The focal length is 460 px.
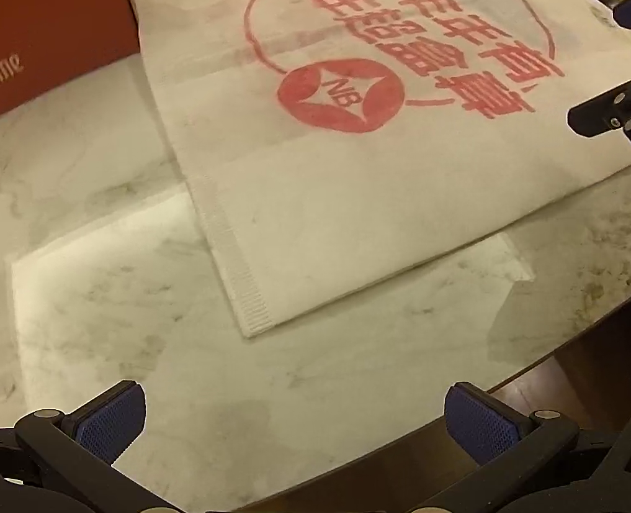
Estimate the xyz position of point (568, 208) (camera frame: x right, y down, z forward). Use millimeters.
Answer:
(144, -28, 236)

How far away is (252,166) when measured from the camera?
0.853 ft

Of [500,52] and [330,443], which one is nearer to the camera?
[330,443]

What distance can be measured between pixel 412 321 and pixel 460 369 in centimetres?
3.2

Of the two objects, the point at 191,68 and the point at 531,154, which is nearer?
the point at 531,154

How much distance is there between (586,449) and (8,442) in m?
0.120

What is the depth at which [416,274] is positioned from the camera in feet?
0.722

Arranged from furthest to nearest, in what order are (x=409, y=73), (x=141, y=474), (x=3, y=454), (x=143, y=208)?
1. (x=409, y=73)
2. (x=143, y=208)
3. (x=141, y=474)
4. (x=3, y=454)

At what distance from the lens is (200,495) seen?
0.565ft

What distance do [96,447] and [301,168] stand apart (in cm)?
19.2

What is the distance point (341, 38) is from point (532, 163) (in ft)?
0.554

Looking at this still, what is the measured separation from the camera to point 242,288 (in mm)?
220

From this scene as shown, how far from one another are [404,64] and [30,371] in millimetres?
303

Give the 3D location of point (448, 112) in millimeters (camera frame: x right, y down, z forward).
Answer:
(84, -91, 276)

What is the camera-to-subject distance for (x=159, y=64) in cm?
32.4

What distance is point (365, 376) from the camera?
0.644 ft

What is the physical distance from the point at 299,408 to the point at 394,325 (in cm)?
5.7

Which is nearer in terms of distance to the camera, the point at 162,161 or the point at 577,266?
the point at 577,266

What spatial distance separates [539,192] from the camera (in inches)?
9.50

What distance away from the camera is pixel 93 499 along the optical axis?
0.060m

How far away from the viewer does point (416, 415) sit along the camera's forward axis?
186 mm

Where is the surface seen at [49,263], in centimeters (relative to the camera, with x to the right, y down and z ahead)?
(-15.2, 0.3, 23.6)

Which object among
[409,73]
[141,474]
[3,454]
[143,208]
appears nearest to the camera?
[3,454]
